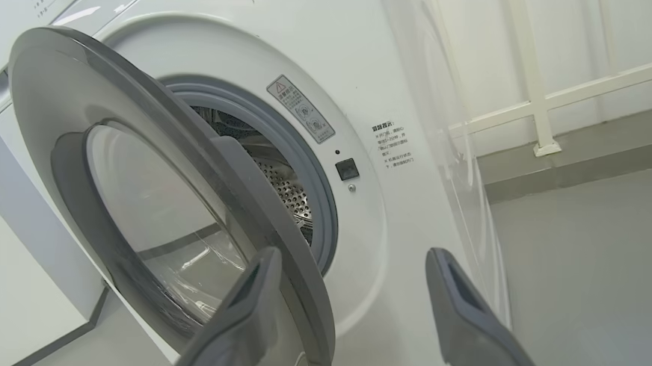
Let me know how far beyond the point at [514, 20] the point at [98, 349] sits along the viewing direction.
roughly 40.8 centimetres
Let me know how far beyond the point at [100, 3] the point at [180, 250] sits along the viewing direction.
roughly 13.8 centimetres
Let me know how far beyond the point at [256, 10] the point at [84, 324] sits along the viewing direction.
roughly 111.9 centimetres
